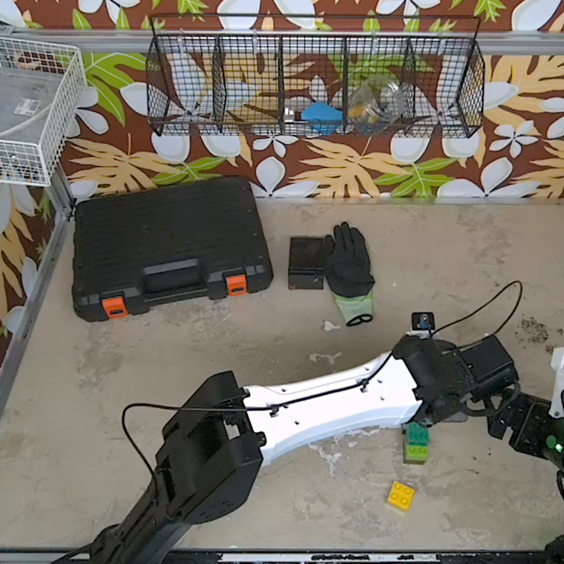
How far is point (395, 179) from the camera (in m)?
1.229
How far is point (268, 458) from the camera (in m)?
0.493
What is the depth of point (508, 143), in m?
1.146
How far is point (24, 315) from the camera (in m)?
1.095
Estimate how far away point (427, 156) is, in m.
1.174
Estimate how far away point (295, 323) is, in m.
1.010
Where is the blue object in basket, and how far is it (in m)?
(326, 119), 0.954 m
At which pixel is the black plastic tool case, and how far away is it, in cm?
(176, 242), 108.5 cm
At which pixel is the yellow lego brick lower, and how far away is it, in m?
(402, 496), 0.819 m
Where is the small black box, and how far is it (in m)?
(308, 259), 1.093 m
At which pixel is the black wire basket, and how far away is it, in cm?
(219, 76), 98.5 cm
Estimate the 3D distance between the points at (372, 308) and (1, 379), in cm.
70.4
